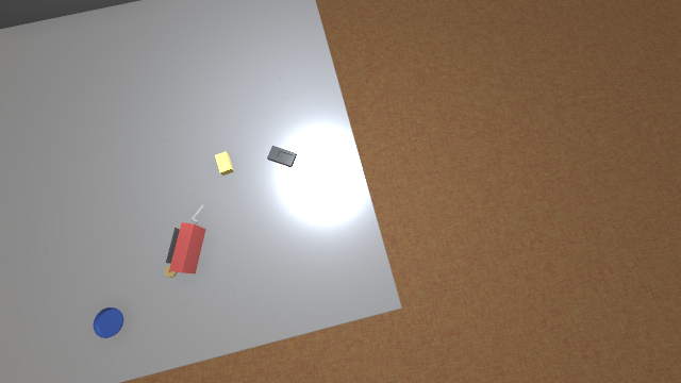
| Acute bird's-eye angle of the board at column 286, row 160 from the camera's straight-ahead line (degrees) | 68 |
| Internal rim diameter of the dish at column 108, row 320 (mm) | 76 |
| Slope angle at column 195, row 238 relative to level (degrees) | 88 |
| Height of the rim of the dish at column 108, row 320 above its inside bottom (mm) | 12 |
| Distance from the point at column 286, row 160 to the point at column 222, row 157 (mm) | 192 |
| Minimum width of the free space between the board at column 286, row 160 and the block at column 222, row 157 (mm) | 110 |
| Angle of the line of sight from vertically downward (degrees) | 15 |
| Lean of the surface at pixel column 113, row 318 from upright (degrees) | 89 |
